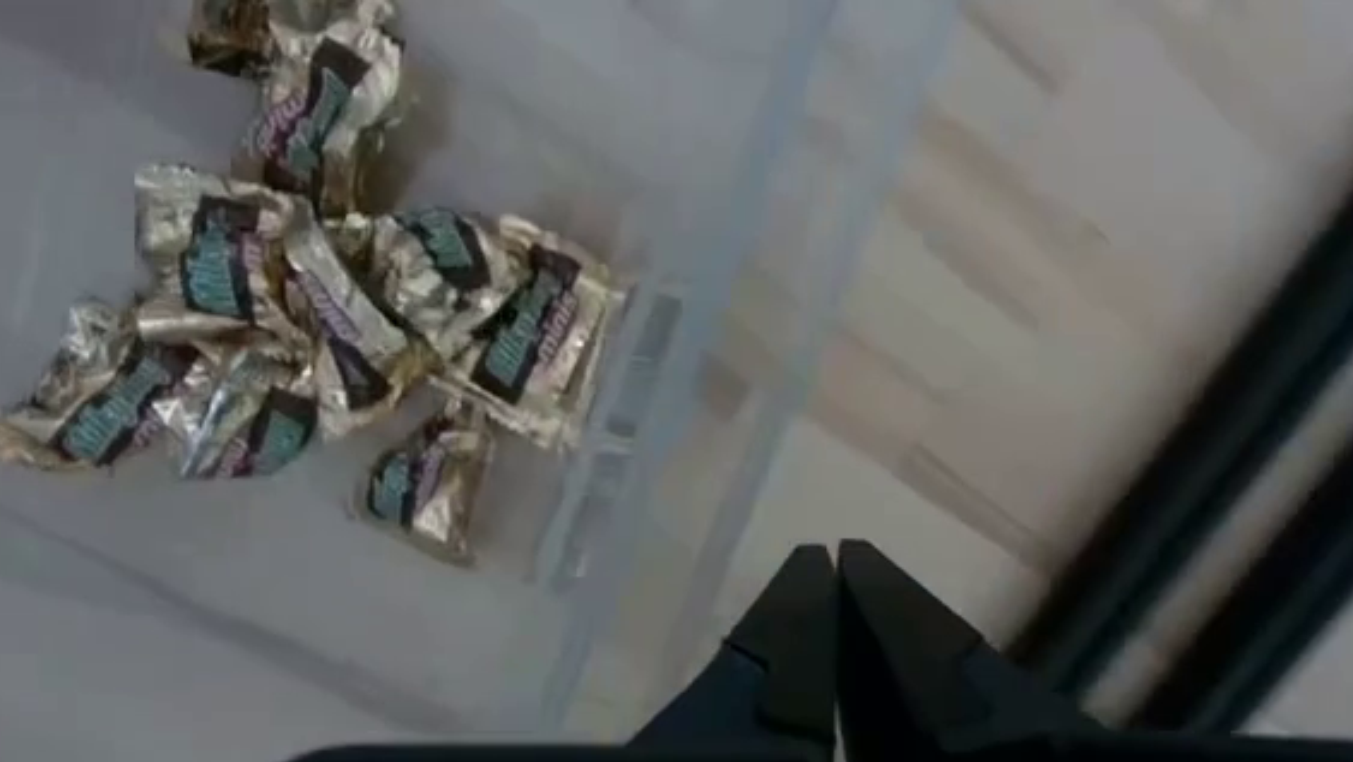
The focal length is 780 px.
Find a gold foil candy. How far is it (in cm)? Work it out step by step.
Location: (61, 424)
Edge pixels: (38, 466), (139, 338)
Size in pixels = √((139 − 38)² + (466 − 338)²) = 163 px
Physical size ≈ 4.3 cm
Distance = focal length × physical size / size in pixels = 780 × 4.3 / 163 = 20.6 cm
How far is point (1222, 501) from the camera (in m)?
0.23
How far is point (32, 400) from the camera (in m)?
0.20
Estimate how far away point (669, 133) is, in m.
0.20
